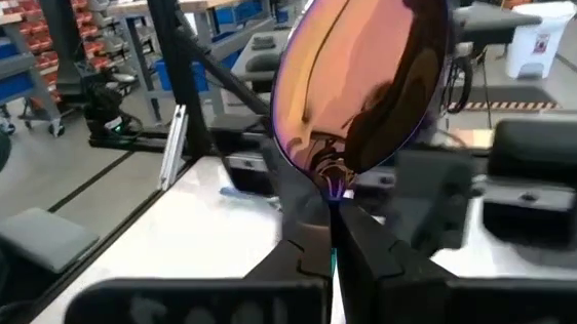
1. Looking at this photo, is the point at (154, 213) farther from the camera than the point at (259, 6)?
Nope
2. I'm trying to tell which is farther from the camera, the point at (37, 55) or the point at (87, 14). Reply in plain English.
Between the point at (37, 55) and the point at (87, 14), the more distant from the lens is the point at (87, 14).
3. Next: the point at (511, 179) or the point at (29, 192), which is closer to the camera? Reply in plain English.
Out of the point at (511, 179) and the point at (29, 192), closest to the camera is the point at (511, 179).
4. What is the direct line distance between the point at (37, 55) and the point at (87, 14)? Round it. Reply in plain English.
The distance of the point at (37, 55) from the point at (87, 14) is about 0.8m.
5. How far off is the point at (230, 18) from whoever took this picture? Round it. Reply in plain English.
The camera depth at the point at (230, 18) is 3.1m.
6. What's the 3D distance the point at (259, 6) to the point at (29, 192)? Round it. Reply in plain English.
The point at (259, 6) and the point at (29, 192) sit about 2.5m from each other.
7. Distance from the point at (154, 213) to the point at (511, 179)? Round it. Reply in plain English.
A string stretched from the point at (511, 179) to the point at (154, 213) would measure 0.5m.
